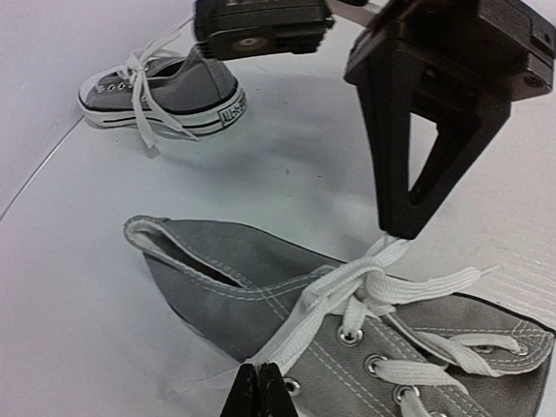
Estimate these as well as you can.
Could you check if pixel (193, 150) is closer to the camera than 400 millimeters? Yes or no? Yes.
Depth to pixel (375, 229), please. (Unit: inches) 7.5 inches.
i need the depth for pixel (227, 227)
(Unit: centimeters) 17.9 centimeters.
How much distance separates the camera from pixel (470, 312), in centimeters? 12.1 centimeters.
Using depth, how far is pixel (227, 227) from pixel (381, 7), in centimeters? 13.8 centimeters.
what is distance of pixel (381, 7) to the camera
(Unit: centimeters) 12.8 centimeters.
